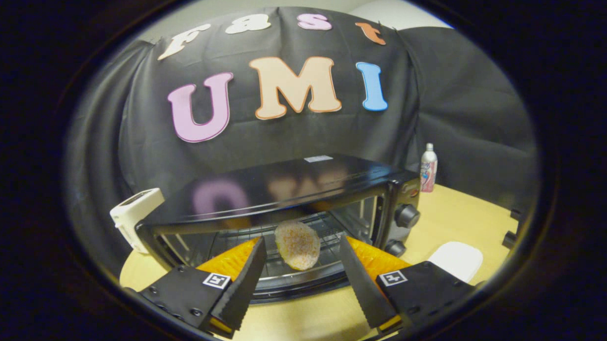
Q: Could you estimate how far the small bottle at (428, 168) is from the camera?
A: 45.9 cm
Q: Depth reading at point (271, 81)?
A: 52.8 cm
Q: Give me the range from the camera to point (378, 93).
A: 64.8 cm
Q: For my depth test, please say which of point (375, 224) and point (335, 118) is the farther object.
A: point (335, 118)
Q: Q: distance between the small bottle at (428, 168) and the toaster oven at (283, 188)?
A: 56.3 cm
